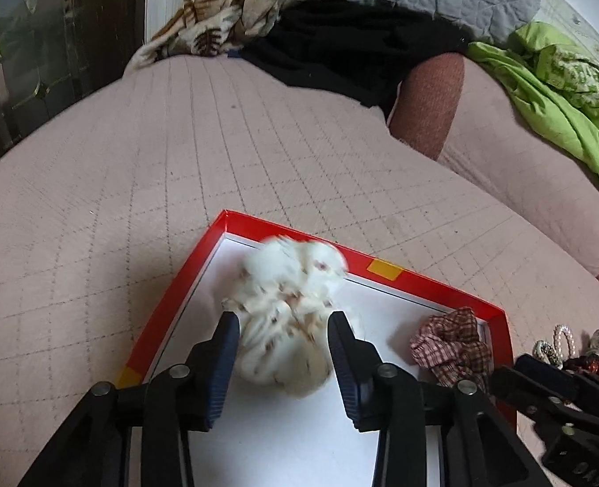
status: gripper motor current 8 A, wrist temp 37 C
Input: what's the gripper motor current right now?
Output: The gripper motor current is 8 A.
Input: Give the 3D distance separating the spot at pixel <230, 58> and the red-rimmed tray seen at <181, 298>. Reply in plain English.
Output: Approximately 55.2 centimetres.
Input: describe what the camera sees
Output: A black two-jaw gripper is over a shallow box with a white scrunchie between its jaws and a checked one off to the right, with clothes piled in the background.
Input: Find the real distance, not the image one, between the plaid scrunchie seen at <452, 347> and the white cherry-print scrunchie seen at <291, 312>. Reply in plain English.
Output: Roughly 11.4 centimetres in a straight line.
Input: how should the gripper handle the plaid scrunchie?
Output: pinch the bunched fabric gently, then lift straight up
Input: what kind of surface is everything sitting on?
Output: beige quilted fabric, like a sofa or bed cover
